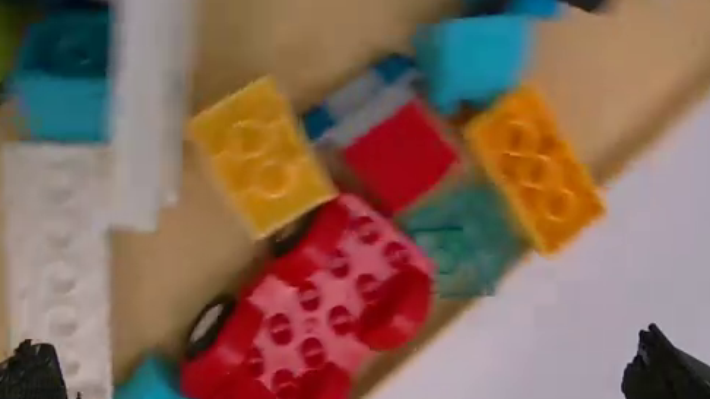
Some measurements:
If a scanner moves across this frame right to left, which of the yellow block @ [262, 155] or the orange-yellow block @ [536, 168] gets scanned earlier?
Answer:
the orange-yellow block
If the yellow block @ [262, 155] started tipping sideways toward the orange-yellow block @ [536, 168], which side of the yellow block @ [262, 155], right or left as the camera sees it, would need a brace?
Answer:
right
